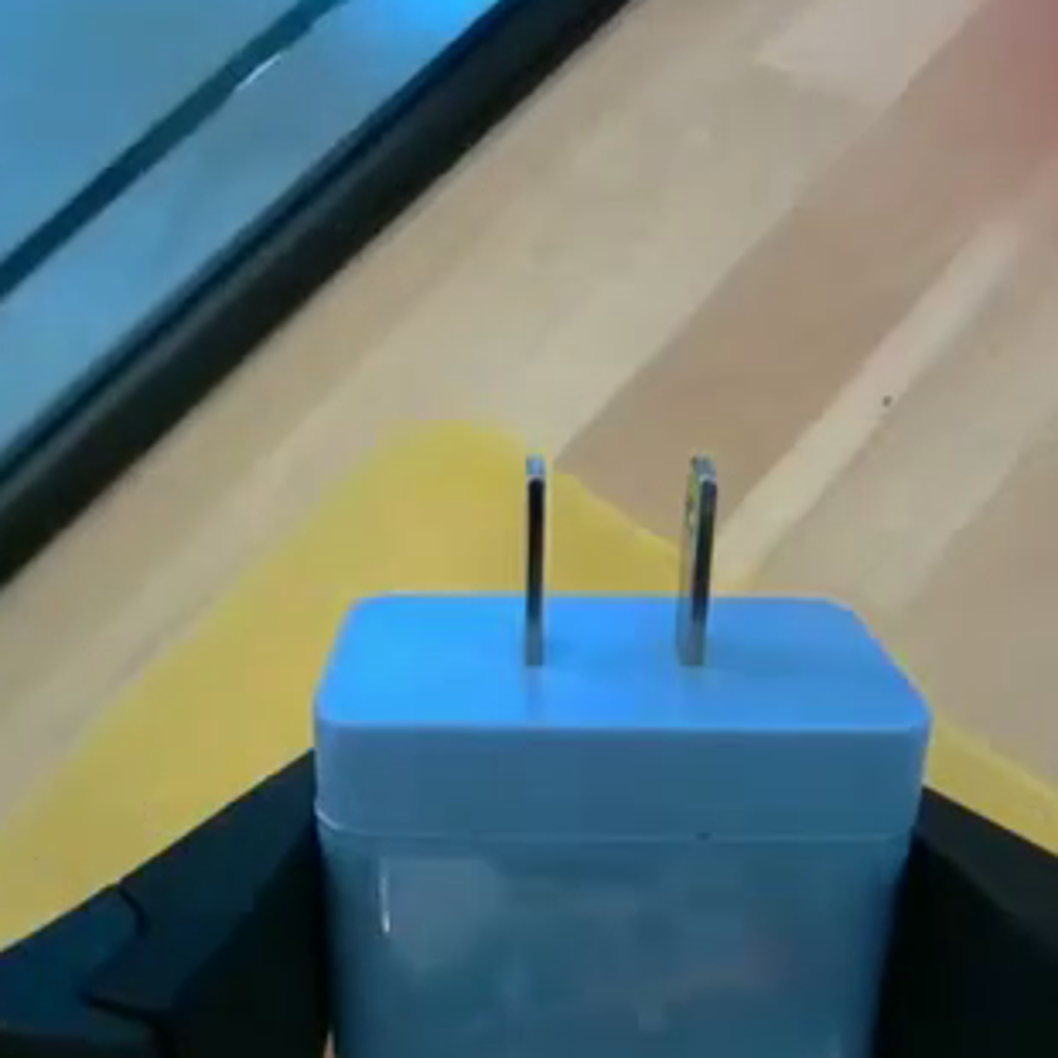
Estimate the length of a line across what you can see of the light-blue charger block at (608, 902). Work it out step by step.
Real span ≈ 4.2 cm
Edge pixels: (325, 902), (892, 902)
Apparent span = 892 - 325 = 567 px
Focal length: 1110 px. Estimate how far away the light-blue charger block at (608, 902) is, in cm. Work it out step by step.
Distance = focal length * real span / apparent span = 1110 * 4.2 / 567 = 8.2 cm
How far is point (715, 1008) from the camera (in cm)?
8.4
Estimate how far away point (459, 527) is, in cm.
22.9
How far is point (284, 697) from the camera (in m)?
0.23
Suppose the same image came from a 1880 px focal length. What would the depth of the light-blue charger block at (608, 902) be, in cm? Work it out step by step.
Distance = focal length * real span / apparent span = 1880 * 4.2 / 567 = 13.9 cm
